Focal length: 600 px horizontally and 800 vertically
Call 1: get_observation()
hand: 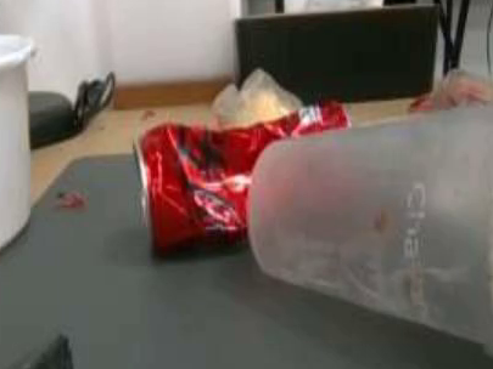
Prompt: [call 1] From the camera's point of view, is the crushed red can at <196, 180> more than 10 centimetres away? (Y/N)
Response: Y

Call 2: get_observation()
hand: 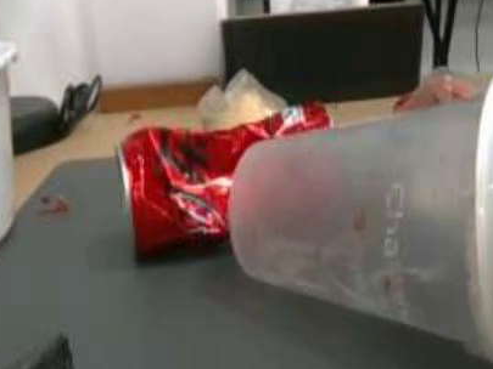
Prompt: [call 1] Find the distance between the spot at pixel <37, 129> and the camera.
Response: It's roughly 60 centimetres from the lens.

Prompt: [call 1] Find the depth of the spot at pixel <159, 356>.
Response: Around 25 centimetres.

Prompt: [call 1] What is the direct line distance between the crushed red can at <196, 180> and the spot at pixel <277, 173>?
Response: That's roughly 7 centimetres.

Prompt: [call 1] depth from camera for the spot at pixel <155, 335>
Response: Approximately 27 centimetres.

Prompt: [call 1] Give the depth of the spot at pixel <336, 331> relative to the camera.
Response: Maybe 26 centimetres.

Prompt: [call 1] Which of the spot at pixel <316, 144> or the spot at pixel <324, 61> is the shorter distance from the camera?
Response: The spot at pixel <316, 144> is closer.

